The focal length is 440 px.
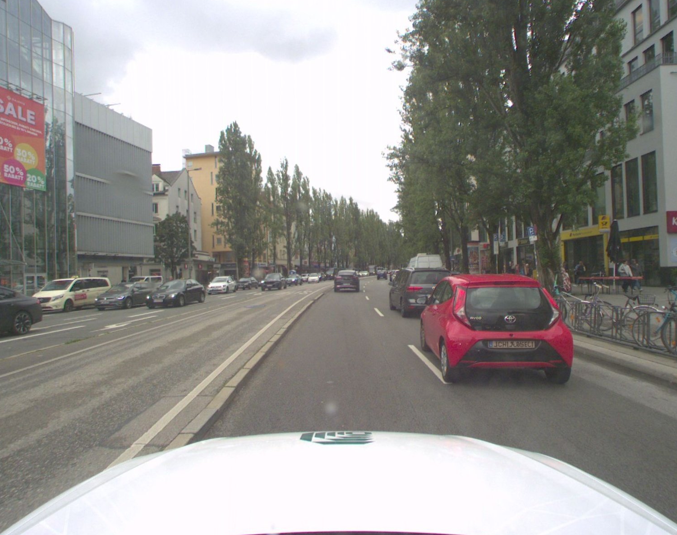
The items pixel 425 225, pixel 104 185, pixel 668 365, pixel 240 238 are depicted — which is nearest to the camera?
pixel 668 365

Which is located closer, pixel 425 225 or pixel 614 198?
pixel 614 198

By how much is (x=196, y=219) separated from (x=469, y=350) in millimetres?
79263

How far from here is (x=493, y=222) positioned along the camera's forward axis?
79.6ft

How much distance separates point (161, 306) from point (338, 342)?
53.2 feet

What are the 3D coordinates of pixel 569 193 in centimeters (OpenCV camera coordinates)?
(1006, -320, 1929)

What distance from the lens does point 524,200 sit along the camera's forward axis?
80.3ft

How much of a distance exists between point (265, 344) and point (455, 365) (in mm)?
4125

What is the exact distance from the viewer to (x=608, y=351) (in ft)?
24.4

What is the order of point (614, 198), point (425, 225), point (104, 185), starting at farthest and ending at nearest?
point (104, 185) → point (425, 225) → point (614, 198)

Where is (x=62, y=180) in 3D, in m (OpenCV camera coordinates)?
(-22.46, -6.93, 34.98)

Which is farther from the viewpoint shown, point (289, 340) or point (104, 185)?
point (104, 185)

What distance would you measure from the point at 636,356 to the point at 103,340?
10.2 m

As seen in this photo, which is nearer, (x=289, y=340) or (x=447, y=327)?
(x=447, y=327)

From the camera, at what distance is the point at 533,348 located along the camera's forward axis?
552 centimetres

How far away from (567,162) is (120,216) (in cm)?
4646

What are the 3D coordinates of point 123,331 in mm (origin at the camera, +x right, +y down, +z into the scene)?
(-5643, 1662, 11351)

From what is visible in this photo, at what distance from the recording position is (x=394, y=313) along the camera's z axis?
15465mm

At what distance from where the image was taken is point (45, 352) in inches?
329

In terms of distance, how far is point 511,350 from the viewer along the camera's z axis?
5.53 metres

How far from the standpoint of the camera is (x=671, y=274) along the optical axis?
2475cm

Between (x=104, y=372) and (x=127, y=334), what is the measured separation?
4.60 metres

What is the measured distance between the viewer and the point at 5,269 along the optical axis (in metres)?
30.6
